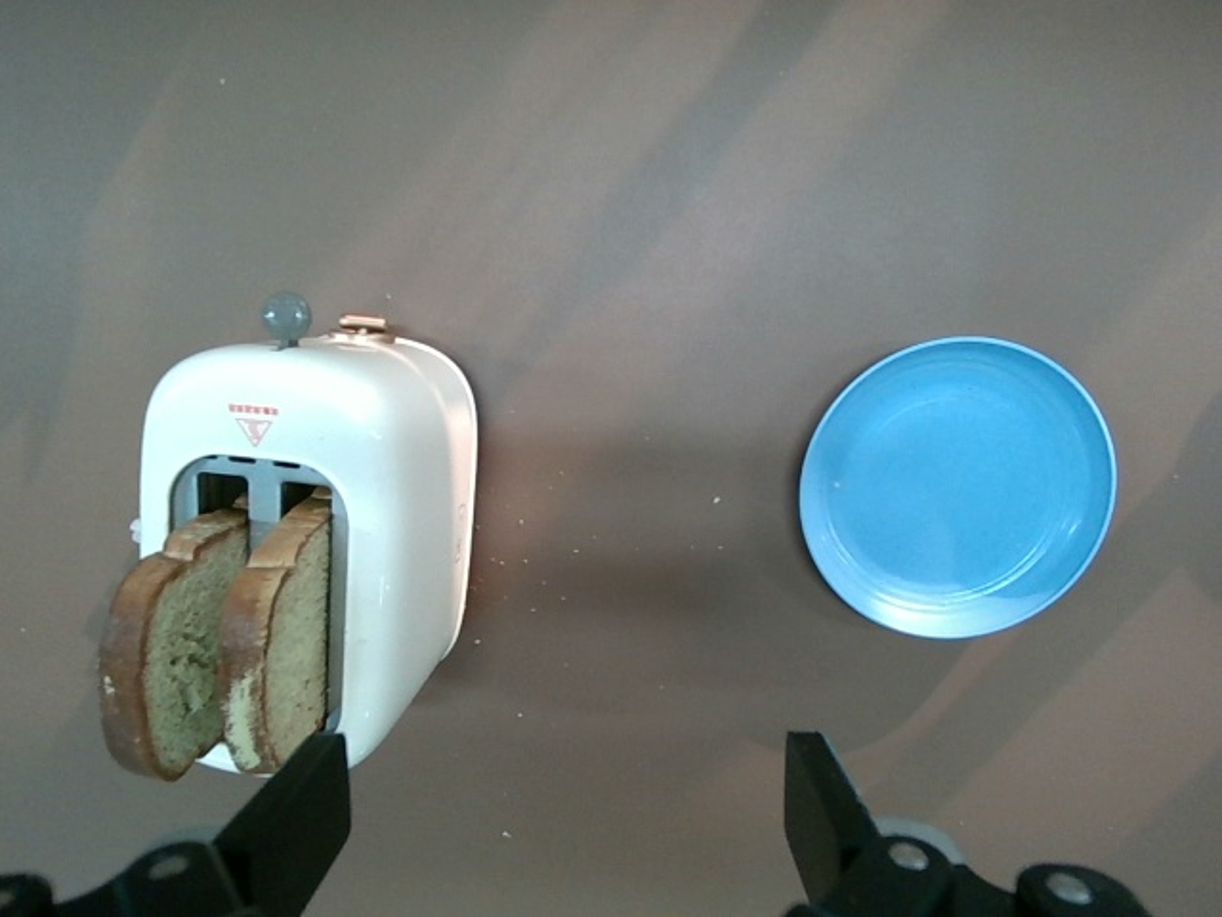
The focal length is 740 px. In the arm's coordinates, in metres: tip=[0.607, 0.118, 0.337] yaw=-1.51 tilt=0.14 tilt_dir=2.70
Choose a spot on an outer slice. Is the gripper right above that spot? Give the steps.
Outer slice: pixel (159, 640)
Spot straight below the gripper: (637, 449)
Offset right in the image: about -0.190 m
Offset up in the image: about -0.036 m
Image right, in the arm's axes = (cos(yaw), sin(yaw)) = (cos(-1.51), sin(-1.51)) = (0.061, -0.998)
Image up, in the arm's axes = (-sin(yaw), cos(yaw)) = (0.998, 0.061)
Move = offset right * image right + offset up * image up = -0.190 * (0.061, -0.998) + (-0.036) * (0.998, 0.061) = (-0.048, 0.187) m
New position = tip + move = (0.607, 0.118) + (-0.048, 0.187) = (0.559, 0.305) m
Length of the move = sqrt((-0.048)^2 + 0.187^2) = 0.193 m
Lined up (within 0.02 m)? 0.193 >= 0.02, so no
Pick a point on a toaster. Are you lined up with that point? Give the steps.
Toaster: pixel (358, 411)
Spot straight below the gripper: (637, 449)
Offset right in the image: about -0.123 m
Offset up in the image: about 0.051 m
Image right, in the arm's axes = (cos(yaw), sin(yaw)) = (cos(-1.51), sin(-1.51)) = (0.061, -0.998)
Image up, in the arm's axes = (-sin(yaw), cos(yaw)) = (0.998, 0.061)
Move = offset right * image right + offset up * image up = -0.123 * (0.061, -0.998) + 0.051 * (0.998, 0.061) = (0.043, 0.126) m
New position = tip + move = (0.607, 0.118) + (0.043, 0.126) = (0.650, 0.244) m
Length of the move = sqrt(0.043^2 + 0.126^2) = 0.133 m
Lined up (within 0.02 m)? 0.133 >= 0.02, so no
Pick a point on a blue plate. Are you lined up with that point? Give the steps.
Blue plate: pixel (957, 495)
Spot straight below the gripper: (637, 449)
Offset right in the image: about 0.214 m
Offset up in the image: about -0.034 m
Image right, in the arm's axes = (cos(yaw), sin(yaw)) = (cos(-1.51), sin(-1.51)) = (0.061, -0.998)
Image up, in the arm's axes = (-sin(yaw), cos(yaw)) = (0.998, 0.061)
Move = offset right * image right + offset up * image up = 0.214 * (0.061, -0.998) + (-0.034) * (0.998, 0.061) = (-0.021, -0.216) m
New position = tip + move = (0.607, 0.118) + (-0.021, -0.216) = (0.586, -0.098) m
Length of the move = sqrt((-0.021)^2 + (-0.216)^2) = 0.217 m
Lined up (within 0.02 m)? 0.217 >= 0.02, so no
